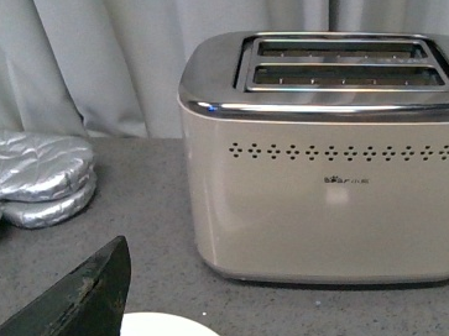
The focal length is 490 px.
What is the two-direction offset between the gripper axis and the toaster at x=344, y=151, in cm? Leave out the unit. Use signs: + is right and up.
+3.5, -11.1

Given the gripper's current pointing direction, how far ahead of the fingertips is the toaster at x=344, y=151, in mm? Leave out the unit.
220

